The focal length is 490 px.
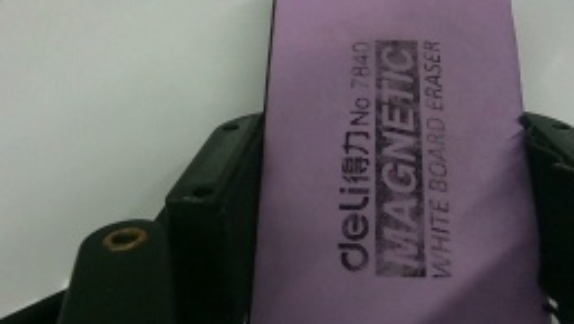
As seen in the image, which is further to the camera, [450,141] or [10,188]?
[10,188]

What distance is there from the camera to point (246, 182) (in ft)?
0.25

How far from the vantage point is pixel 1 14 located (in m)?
0.15

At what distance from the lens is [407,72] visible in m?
0.09

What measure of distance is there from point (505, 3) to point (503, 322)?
6.0 centimetres

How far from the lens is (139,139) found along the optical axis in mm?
132

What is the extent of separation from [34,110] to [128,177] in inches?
1.37

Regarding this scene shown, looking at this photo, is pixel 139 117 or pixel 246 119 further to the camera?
pixel 139 117

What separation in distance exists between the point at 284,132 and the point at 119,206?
0.196 feet

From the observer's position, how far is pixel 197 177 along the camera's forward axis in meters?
0.07

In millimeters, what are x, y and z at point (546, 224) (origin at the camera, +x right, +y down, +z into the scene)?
(42, 10, 74)

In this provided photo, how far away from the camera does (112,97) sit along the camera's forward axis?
137 millimetres

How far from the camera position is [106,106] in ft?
0.45

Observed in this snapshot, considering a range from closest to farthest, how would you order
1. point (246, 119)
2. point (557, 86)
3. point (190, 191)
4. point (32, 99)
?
point (190, 191) < point (246, 119) < point (557, 86) < point (32, 99)

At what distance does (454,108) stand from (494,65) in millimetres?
12

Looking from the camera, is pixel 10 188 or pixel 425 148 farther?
pixel 10 188

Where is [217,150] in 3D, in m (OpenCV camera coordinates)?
(-0.011, -0.002, 0.082)

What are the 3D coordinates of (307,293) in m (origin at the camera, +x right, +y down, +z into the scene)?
(0.003, 0.021, 0.077)

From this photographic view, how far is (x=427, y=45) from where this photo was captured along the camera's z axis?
0.293 ft

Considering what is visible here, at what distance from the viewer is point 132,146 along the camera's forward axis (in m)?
0.13

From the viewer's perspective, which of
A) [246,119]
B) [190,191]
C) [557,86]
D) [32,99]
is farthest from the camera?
[32,99]

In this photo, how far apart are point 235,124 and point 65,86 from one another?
7.2 cm
